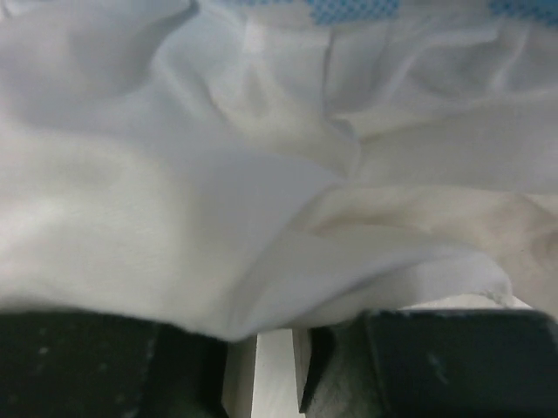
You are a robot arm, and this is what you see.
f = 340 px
What's the distance from my viewpoint to the surface at x=226, y=394, in cm? No need to be exact.
Answer: roughly 6 cm
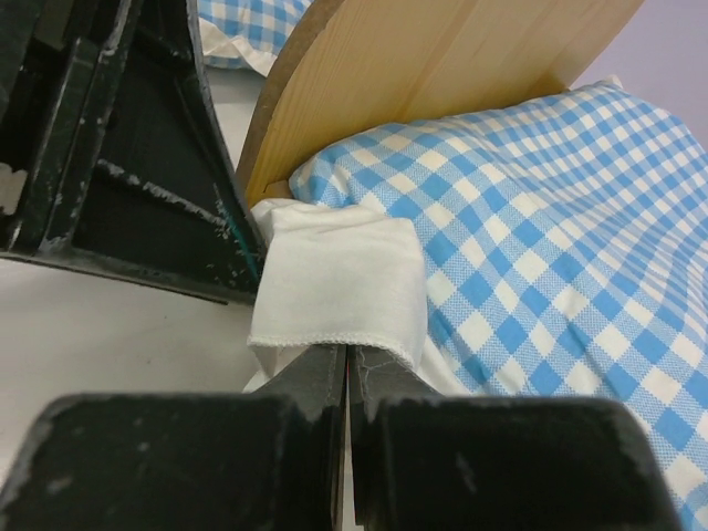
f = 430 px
What's the distance from my viewpoint to the headboard near x=443, y=66, in cm? No need to be exact.
Answer: roughly 20 cm
